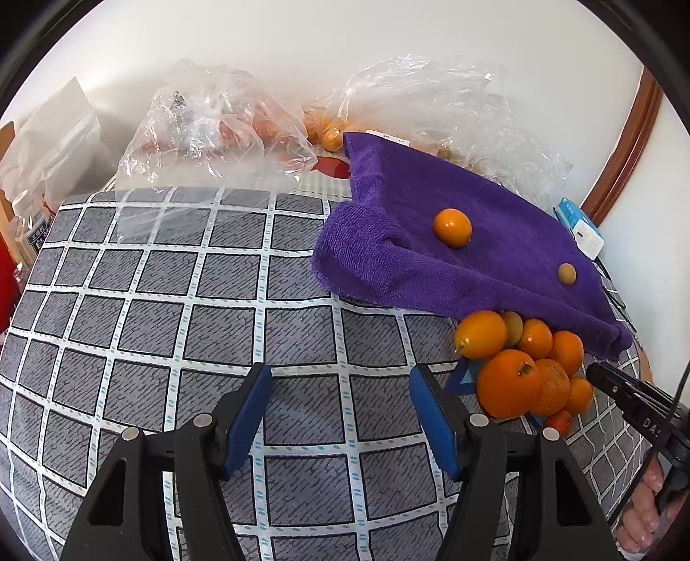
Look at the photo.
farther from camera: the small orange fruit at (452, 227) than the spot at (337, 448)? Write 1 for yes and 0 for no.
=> 1
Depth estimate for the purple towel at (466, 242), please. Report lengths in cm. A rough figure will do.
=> 20 cm
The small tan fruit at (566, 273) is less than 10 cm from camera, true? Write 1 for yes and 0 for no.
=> 0
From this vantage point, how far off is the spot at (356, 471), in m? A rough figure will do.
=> 0.10 m
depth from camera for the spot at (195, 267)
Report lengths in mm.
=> 146 mm
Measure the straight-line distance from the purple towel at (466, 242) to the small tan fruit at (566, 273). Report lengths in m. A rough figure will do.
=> 0.17 m
